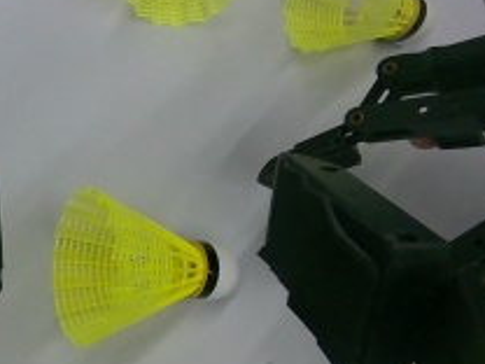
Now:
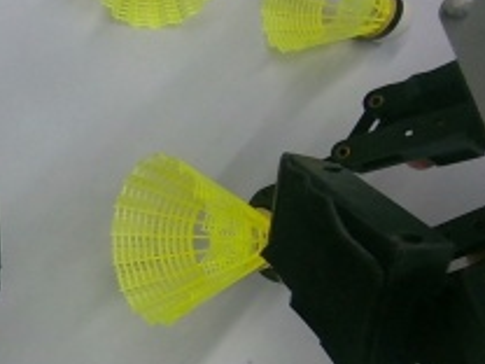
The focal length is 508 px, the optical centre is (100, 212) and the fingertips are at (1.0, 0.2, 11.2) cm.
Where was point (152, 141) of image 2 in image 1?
[167, 140]
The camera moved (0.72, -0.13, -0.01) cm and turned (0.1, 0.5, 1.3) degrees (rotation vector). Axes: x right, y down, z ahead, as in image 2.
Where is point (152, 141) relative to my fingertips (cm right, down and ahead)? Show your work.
Match in image 1: (167, 140)
Lens distortion: small
Without the rotation = (167, 140) rotated by (-0.1, -0.5, -1.3) degrees = (161, 140)
Parallax in x = 161 − 152 = 9 px, too small to triangulate
Estimated depth ≈ 26.6 cm
Right of the camera = (x − centre x) × depth ÷ focal length = (152 − 100) × 26.6 ÷ 508 = 2.7 cm
Down from the camera = (y − centre y) × depth ÷ focal length = (141 − 212) × 26.6 ÷ 508 = -3.7 cm
Offset = (right, down, depth) − fingertips = (2.7, -3.7, 26.6) − (1.0, 0.2, 11.2) = (1.7, -3.9, 15.4) cm
Between the fingers? no
